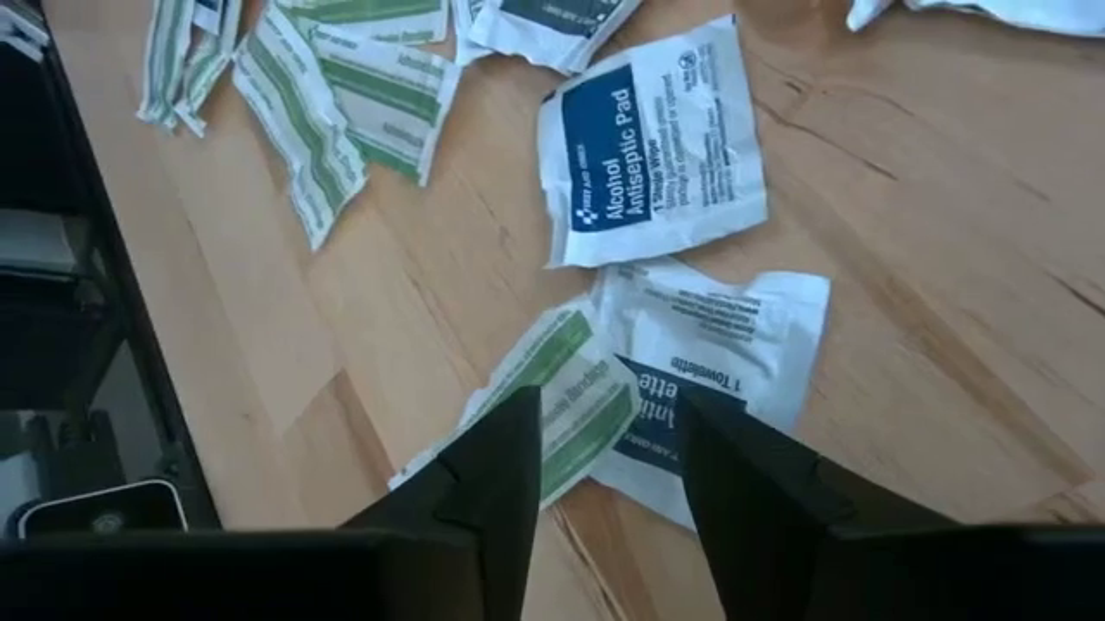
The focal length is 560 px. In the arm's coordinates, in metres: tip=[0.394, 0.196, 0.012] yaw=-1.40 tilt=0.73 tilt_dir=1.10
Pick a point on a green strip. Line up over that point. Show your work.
Green strip: at (561, 397)
Going straight down, the gripper lands at: (652, 398)
Error right in the picture ≈ -0.025 m
Error up in the picture ≈ -0.001 m
Picture right, in the arm's axes = (cos(yaw), sin(yaw)) = (cos(-1.40), sin(-1.40)) = (0.170, -0.985)
Picture up, in the arm's axes = (-sin(yaw), cos(yaw)) = (0.985, 0.170)
Move = error right × picture right + error up × picture up = -0.025 × (0.170, -0.985) + (-0.001) × (0.985, 0.170) = (-0.005, 0.024) m
Target = tip + move = (0.394, 0.196) + (-0.005, 0.024) = (0.389, 0.220) m
Distance to move = √((-0.005)² + 0.024²) = 0.025 m
Already lined up (within 0.02 m)? 0.025 ≥ 0.02, so no
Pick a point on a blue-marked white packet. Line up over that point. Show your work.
Blue-marked white packet: at (656, 140)
Going straight down, the gripper lands at: (652, 398)
Error right in the picture ≈ 0.002 m
Error up in the picture ≈ 0.057 m
Picture right, in the arm's axes = (cos(yaw), sin(yaw)) = (cos(-1.40), sin(-1.40)) = (0.170, -0.985)
Picture up, in the arm's axes = (-sin(yaw), cos(yaw)) = (0.985, 0.170)
Move = error right × picture right + error up × picture up = 0.002 × (0.170, -0.985) + 0.057 × (0.985, 0.170) = (0.056, 0.008) m
Target = tip + move = (0.394, 0.196) + (0.056, 0.008) = (0.450, 0.204) m
Distance to move = √(0.056² + 0.008²) = 0.057 m
Already lined up (within 0.02 m)? 0.057 ≥ 0.02, so no
